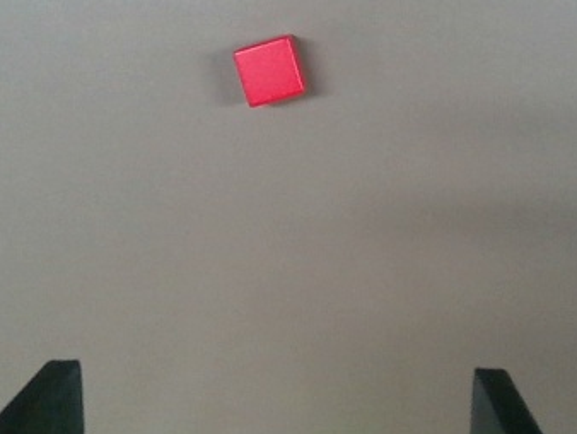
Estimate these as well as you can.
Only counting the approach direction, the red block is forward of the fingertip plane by 40 cm.
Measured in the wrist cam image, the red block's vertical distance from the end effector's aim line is 10 cm up.
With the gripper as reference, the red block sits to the left.
